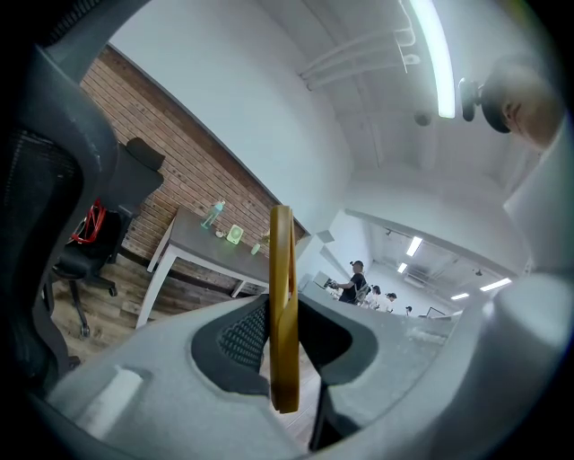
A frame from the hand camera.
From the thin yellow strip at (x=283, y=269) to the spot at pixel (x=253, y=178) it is 1.53 metres.
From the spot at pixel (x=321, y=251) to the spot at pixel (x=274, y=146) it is 2.17 metres.
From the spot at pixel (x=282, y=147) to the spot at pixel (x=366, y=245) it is 4.57 metres.
